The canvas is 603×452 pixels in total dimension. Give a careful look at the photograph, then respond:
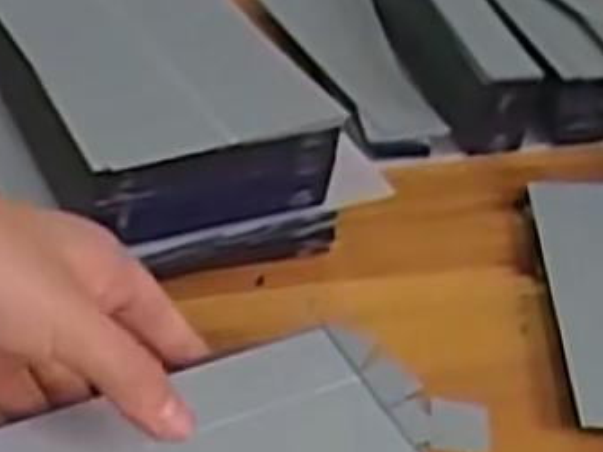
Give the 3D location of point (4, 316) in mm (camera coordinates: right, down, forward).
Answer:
(-87, 26, 367)

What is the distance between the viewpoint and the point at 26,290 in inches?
14.29

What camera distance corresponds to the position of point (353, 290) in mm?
536

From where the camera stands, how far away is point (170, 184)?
486 mm

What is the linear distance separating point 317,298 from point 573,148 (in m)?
0.162

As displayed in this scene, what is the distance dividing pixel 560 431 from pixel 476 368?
1.67 inches

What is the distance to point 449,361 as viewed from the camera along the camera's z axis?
505 millimetres

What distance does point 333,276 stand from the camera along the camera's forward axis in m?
0.548

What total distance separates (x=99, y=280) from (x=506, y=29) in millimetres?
298

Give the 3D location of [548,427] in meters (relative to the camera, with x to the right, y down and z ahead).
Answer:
(0.090, 0.075, 0.485)

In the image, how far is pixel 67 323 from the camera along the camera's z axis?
1.219 feet

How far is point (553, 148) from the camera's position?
62.0 cm

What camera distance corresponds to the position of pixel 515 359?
51.4 cm

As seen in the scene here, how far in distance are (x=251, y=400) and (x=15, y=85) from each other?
0.214 m

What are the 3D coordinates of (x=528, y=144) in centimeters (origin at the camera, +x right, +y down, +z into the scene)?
(10.4, -3.7, 61.3)

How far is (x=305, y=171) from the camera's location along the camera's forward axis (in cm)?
51.2
